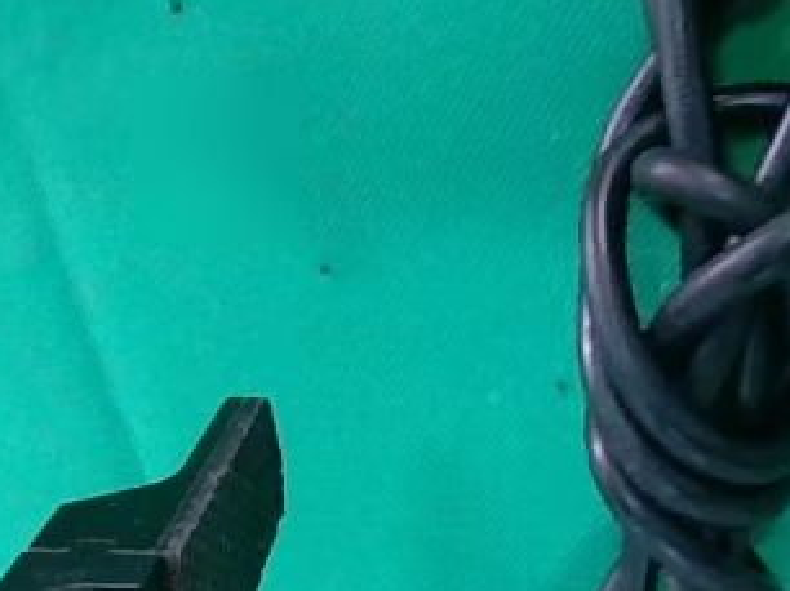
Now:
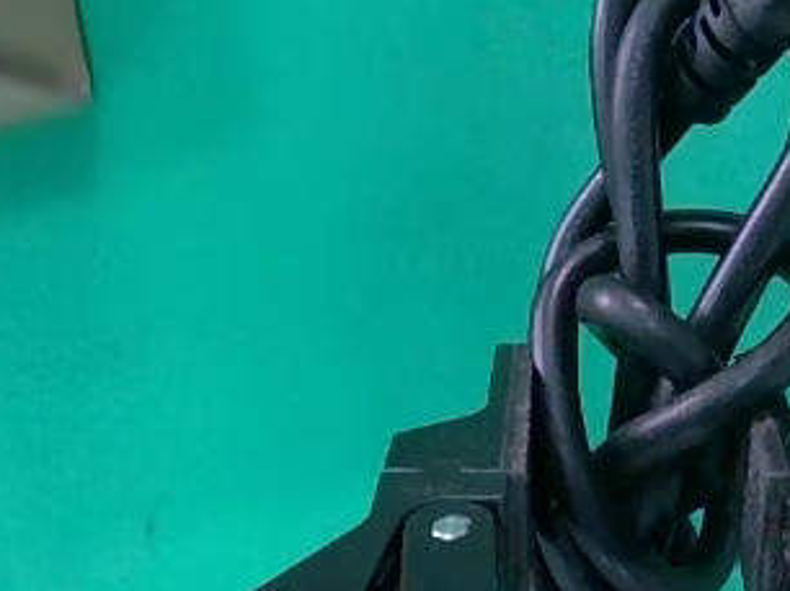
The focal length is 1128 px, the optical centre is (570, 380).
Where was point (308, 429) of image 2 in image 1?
out of view
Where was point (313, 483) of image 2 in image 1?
out of view
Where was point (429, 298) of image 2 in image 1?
out of view
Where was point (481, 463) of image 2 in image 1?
on the gripper
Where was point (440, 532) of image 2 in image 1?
on the gripper
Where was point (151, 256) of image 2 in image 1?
out of view
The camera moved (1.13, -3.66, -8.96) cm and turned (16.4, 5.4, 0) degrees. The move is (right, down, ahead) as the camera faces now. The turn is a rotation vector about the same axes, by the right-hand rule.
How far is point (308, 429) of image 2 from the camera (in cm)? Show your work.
Same point in image 1: out of view, so can't triangulate
Depth by eye ~ 28.5 cm
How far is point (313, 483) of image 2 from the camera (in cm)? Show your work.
Same point in image 1: out of view, so can't triangulate
Depth by eye ~ 28.6 cm
